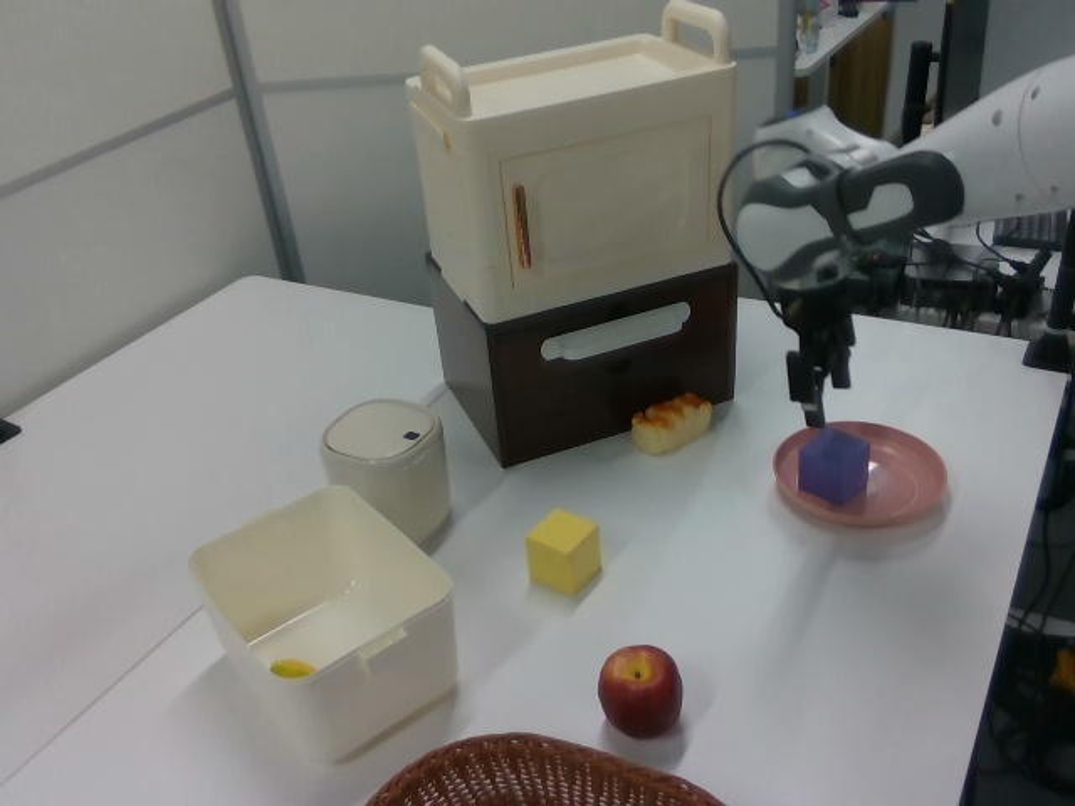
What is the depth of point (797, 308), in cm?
111.5
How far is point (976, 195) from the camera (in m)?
0.787
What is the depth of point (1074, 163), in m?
0.711
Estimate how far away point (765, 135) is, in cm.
103.7
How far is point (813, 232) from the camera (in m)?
0.909
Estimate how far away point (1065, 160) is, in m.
0.715
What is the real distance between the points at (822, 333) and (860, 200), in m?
0.297
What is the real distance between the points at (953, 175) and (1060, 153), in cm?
8.5
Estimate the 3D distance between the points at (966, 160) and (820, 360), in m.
0.382
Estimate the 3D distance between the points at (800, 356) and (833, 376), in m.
0.139
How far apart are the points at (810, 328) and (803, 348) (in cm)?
2.3
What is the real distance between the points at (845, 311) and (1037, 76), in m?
0.400
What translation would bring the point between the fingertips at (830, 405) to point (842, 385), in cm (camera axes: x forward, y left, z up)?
2.8, -2.2, 2.4
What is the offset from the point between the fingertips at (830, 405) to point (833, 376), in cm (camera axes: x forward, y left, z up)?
2.8, -1.2, 3.4
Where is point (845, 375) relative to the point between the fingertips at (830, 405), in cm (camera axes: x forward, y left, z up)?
1.9, -2.3, 3.6
